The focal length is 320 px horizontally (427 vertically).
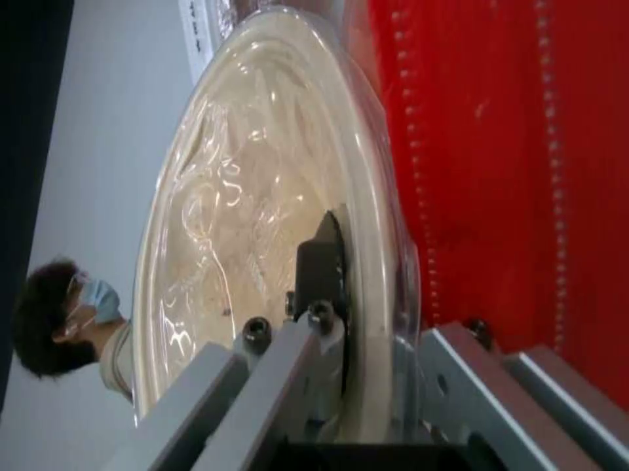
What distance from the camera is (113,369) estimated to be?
0.937 m

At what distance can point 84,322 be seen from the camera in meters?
0.957

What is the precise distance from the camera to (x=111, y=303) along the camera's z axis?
3.425ft

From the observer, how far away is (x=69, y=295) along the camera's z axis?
95.1 centimetres
